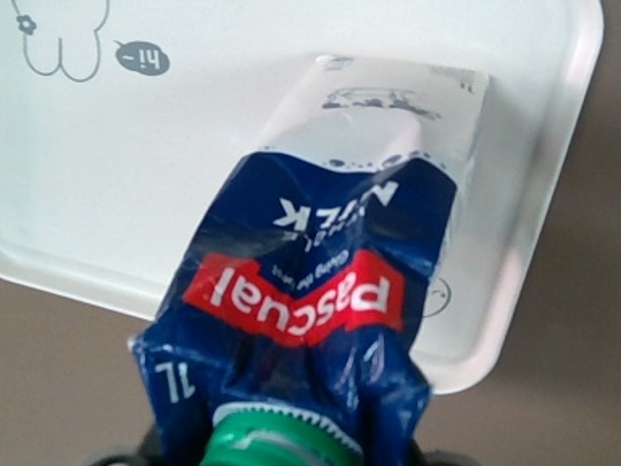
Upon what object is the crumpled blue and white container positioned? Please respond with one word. Tray
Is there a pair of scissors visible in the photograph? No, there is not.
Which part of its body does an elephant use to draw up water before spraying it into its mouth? An elephant uses its trunk to draw up water.
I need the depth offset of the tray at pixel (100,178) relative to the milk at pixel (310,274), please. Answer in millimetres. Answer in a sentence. Taking the milk at pixel (310,274) as the reference, the tray at pixel (100,178) is farther away by 200 mm.
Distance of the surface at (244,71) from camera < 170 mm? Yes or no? no
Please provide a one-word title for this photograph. Milk
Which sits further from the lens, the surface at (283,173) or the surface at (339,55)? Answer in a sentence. When the surface at (339,55) and the surface at (283,173) are compared by camera distance, the farther is the surface at (339,55).
